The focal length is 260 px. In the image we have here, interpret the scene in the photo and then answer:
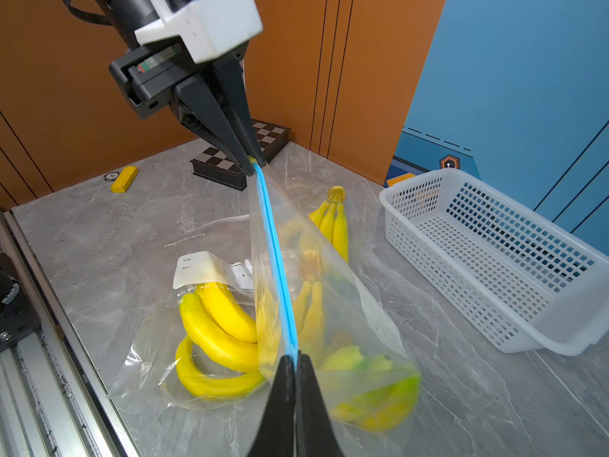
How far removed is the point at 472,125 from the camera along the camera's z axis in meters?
0.563

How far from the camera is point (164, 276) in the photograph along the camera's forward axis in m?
0.468

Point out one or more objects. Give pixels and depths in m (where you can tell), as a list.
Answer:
- empty clear bag (277,259)
- tabletop (97,206): 0.577 m

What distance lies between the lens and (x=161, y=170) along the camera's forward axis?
0.695 meters

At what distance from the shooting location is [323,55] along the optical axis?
692 millimetres

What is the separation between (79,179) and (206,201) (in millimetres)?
378

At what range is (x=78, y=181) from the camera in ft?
2.203

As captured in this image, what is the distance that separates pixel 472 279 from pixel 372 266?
179mm

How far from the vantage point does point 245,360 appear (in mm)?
313

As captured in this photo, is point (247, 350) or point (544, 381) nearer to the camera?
point (247, 350)

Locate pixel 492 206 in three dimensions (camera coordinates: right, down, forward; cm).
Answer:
(41.1, -4.4, 57.4)

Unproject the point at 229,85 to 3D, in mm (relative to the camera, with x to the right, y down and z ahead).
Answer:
(-56, -98, 184)

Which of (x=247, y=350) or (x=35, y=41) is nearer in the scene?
(x=247, y=350)

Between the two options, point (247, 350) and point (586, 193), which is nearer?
point (247, 350)

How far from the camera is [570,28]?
0.419 m

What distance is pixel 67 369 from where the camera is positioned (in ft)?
1.158

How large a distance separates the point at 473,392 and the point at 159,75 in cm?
51.5

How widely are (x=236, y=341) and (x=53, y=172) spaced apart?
26.80 inches
